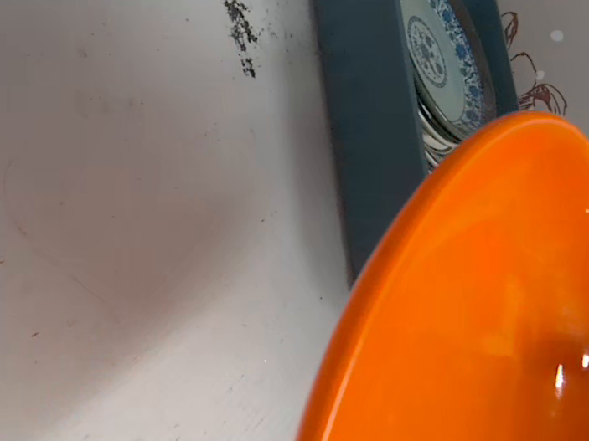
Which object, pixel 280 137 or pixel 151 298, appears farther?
pixel 280 137

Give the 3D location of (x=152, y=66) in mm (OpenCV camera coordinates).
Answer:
(-70, -71, 277)

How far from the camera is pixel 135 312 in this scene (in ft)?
0.783

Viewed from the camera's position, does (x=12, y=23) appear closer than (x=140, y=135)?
Yes

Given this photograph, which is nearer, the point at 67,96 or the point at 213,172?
the point at 67,96

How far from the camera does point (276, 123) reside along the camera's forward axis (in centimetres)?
35.3

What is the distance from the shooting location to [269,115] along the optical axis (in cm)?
34.7

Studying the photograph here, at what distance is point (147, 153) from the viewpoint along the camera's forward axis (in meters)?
0.263

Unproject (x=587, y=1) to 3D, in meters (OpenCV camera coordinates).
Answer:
(0.273, -0.192, 0.543)

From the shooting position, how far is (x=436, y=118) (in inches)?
15.87

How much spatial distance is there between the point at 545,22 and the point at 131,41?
452 millimetres

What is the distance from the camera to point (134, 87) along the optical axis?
0.264 metres

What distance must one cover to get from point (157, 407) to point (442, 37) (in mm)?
359

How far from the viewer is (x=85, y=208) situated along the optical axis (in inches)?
9.04

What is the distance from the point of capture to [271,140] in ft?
1.126

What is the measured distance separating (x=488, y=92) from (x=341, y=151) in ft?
0.585

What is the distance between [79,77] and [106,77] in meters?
0.015

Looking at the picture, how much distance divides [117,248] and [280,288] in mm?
109

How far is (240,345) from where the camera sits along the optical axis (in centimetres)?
28.4

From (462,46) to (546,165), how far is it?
0.367m

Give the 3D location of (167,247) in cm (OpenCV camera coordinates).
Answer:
(-6.0, 1.1, 26.0)

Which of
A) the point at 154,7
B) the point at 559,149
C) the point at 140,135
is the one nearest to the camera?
the point at 559,149

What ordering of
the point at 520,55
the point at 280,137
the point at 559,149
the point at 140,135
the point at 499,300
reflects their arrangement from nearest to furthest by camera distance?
1. the point at 559,149
2. the point at 499,300
3. the point at 140,135
4. the point at 280,137
5. the point at 520,55
